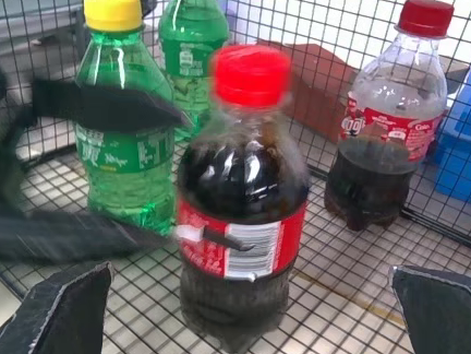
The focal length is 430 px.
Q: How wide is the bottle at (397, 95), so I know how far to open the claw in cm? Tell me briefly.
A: It measures about 6.5 cm.
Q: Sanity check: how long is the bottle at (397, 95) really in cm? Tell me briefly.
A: About 16.6 cm.
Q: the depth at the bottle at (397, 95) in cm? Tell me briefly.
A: Roughly 29.3 cm.
